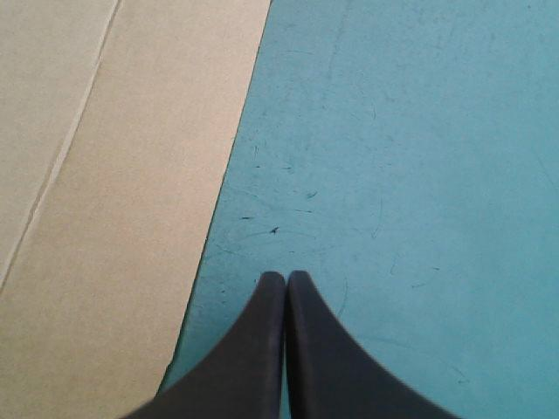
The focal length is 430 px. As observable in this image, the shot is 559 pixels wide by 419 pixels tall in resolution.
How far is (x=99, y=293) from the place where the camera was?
24.4 cm

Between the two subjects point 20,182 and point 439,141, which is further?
point 439,141

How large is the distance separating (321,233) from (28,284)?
6.65 inches

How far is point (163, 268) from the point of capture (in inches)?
9.87

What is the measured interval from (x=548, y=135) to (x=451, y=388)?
0.181 metres

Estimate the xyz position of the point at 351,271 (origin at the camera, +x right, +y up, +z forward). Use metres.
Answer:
(0.044, -0.049, 0.261)

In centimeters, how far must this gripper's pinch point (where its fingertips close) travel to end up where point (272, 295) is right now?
2.2

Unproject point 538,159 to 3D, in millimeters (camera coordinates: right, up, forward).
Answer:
(175, 20, 293)

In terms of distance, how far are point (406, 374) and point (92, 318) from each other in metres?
0.179

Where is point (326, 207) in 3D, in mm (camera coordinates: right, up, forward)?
(30, -11, 271)

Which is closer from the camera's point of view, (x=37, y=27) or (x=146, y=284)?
(x=146, y=284)

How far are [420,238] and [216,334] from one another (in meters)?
0.136

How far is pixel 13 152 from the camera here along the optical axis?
261 millimetres

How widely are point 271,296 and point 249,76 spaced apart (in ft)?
0.712

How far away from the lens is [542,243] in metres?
0.276

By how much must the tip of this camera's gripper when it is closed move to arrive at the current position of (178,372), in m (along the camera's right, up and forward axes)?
(-0.056, -0.068, 0.115)

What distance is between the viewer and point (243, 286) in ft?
0.829

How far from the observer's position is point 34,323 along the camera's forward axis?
0.774 ft

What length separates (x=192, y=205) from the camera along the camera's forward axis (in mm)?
263

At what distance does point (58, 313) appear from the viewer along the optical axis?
9.39 inches

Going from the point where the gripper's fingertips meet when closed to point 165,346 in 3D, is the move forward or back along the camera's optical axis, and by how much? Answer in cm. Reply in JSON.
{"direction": "forward", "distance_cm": 11.7}

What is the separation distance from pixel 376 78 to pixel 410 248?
0.391 feet

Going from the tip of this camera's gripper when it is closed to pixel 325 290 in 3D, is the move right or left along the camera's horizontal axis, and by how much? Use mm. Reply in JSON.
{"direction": "right", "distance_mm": 26}

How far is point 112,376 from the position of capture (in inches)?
9.16
